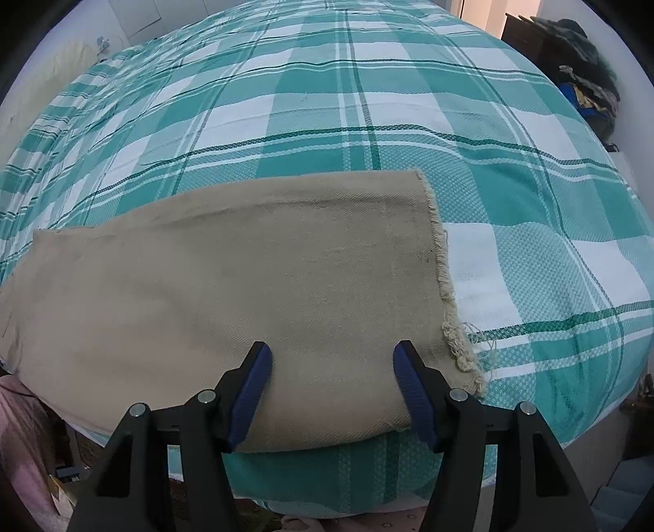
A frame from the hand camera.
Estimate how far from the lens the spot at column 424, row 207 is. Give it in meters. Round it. 0.14 m
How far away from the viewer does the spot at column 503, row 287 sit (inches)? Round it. 5 in
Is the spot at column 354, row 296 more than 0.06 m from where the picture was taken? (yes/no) yes
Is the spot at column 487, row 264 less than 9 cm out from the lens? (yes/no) no
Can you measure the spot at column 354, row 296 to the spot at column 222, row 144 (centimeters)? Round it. 19 cm
